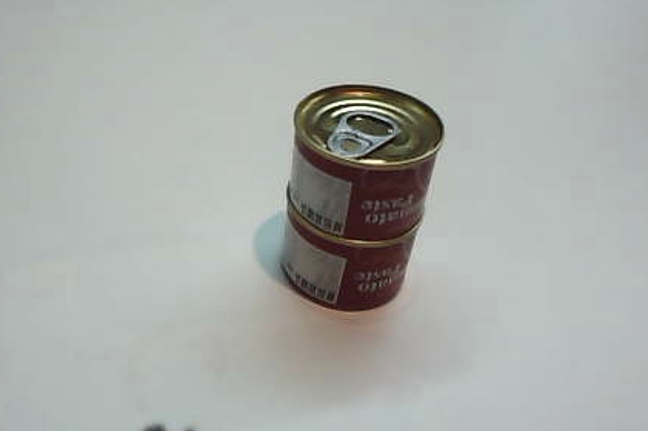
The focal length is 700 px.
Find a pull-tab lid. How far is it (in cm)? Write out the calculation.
Position in the image: (365, 125)
Edge pixels: (294, 119), (442, 134)
Size in the image = sqrt((442 - 294)**2 + (134 - 119)**2) = 149 px
Actual size ~ 5.3 cm
Depth = focal length * actual size / size in the image = 700 * 5.3 / 149 = 24.9 cm
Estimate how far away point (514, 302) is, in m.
0.288
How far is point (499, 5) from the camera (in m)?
0.534
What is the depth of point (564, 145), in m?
0.383
